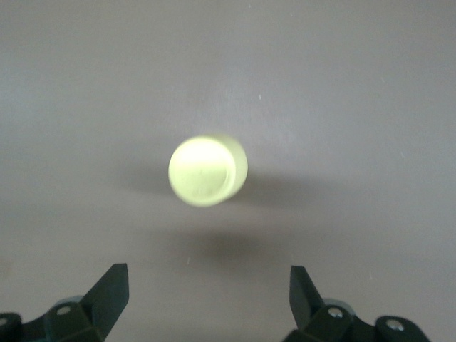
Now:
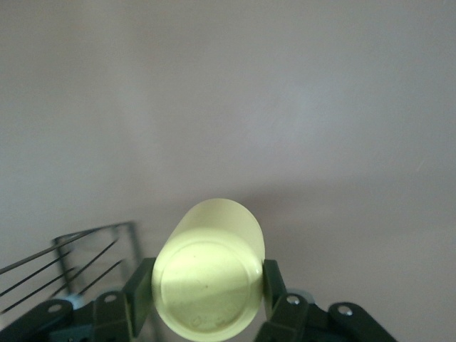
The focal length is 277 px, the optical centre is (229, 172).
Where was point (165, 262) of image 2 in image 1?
moved
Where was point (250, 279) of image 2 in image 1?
moved
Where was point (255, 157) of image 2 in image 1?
[27, 190]
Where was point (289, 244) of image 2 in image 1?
[39, 295]
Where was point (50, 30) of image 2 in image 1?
out of view
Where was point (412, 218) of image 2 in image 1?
[169, 306]
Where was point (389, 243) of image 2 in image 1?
[140, 324]
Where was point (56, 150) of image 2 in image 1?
out of view
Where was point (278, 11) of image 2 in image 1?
[92, 38]
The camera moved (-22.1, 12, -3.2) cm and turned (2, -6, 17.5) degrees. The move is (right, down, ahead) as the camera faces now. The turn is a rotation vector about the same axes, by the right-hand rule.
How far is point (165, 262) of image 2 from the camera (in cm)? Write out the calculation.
Same point in image 1: it moved, so can't triangulate
Depth by eye ≈ 13.2 cm
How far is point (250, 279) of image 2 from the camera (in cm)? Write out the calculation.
Same point in image 1: it moved, so can't triangulate
Depth by eye ≈ 13.1 cm
